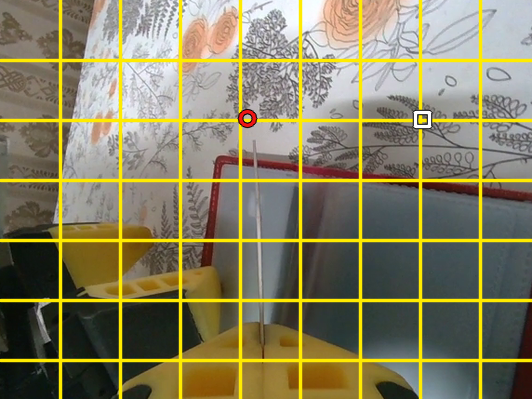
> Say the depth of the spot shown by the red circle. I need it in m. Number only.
0.195
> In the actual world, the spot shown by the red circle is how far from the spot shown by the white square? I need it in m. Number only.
0.098
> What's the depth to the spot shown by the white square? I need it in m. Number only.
0.120
